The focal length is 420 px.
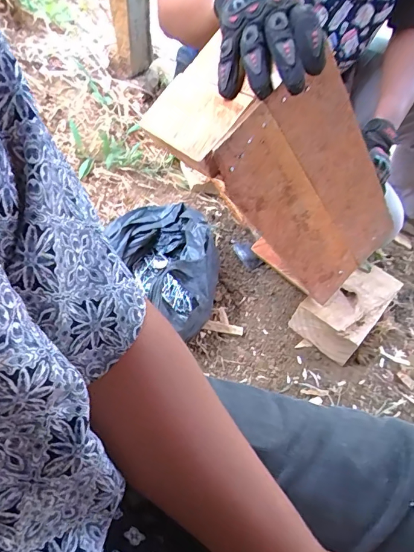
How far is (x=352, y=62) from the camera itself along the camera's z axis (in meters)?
1.158

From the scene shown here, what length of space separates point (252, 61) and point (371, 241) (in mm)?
411

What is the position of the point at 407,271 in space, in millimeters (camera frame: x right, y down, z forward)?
(561, -13, 1187)

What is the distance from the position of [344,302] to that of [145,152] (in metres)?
0.581

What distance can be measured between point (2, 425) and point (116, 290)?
85 mm

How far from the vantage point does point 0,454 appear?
0.186 metres

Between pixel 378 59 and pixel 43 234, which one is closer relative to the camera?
pixel 43 234

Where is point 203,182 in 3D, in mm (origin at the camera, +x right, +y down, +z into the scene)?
(-8, -218, 994)

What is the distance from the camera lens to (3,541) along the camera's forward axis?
19.3cm

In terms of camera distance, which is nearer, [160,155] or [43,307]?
[43,307]

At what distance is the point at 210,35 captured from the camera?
2.003ft

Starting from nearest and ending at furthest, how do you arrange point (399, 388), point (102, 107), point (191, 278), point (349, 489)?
1. point (349, 489)
2. point (191, 278)
3. point (399, 388)
4. point (102, 107)

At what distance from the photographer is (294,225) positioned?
599mm

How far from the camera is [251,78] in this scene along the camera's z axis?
467mm

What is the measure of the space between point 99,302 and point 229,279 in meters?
0.627

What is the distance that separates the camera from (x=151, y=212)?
2.609ft

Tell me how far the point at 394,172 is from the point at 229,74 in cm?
96.9

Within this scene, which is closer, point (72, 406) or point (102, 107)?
point (72, 406)

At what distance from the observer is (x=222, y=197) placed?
0.976 metres

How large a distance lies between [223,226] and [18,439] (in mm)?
822

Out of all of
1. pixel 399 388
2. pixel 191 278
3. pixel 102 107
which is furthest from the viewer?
pixel 102 107

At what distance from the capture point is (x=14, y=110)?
18.2 cm

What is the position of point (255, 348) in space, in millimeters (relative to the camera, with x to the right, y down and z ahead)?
(84, 125, 731)
